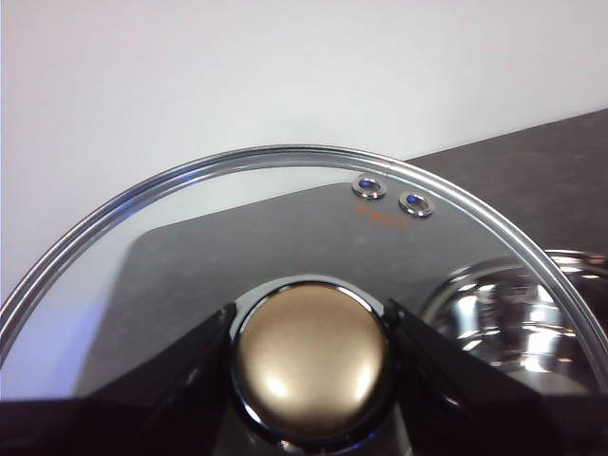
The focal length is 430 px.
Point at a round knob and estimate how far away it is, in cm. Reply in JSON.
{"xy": [311, 366], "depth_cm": 10.2}
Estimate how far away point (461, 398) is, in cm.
8.0
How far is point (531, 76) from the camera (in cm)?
77.3
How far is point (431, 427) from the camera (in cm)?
9.4
